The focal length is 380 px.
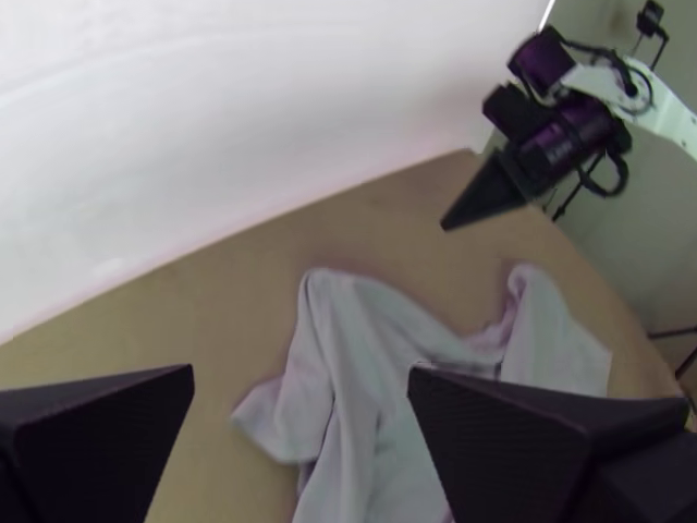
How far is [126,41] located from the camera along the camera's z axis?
0.214 metres

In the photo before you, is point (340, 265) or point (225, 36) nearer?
point (225, 36)

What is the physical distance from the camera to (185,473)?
0.841 feet

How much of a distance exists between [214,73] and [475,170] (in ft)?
1.682

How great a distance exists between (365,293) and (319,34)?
279mm

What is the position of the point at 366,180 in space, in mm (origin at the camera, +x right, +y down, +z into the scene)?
(28, -122, 557)

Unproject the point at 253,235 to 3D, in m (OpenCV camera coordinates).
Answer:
(-0.111, -0.031, 0.433)

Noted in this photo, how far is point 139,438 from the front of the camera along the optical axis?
6.6 cm

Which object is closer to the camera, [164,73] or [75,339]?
[164,73]

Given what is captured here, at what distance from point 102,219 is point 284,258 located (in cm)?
20.5

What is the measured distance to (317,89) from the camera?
0.404 m

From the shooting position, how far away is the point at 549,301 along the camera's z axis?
0.451 meters

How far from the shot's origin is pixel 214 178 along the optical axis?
384mm

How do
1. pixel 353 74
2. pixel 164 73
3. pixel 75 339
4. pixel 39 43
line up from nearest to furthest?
1. pixel 39 43
2. pixel 164 73
3. pixel 75 339
4. pixel 353 74

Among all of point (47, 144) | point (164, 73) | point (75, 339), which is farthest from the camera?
point (75, 339)

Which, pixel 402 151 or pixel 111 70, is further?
pixel 402 151

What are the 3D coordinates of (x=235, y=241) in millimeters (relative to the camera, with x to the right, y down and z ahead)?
(-129, -24, 422)

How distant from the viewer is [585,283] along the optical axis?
22.07 inches

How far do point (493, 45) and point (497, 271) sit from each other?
1.475 ft

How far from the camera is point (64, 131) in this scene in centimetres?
22.3

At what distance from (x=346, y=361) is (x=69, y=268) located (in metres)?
0.296

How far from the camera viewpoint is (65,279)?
307mm

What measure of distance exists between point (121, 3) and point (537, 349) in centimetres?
53.9
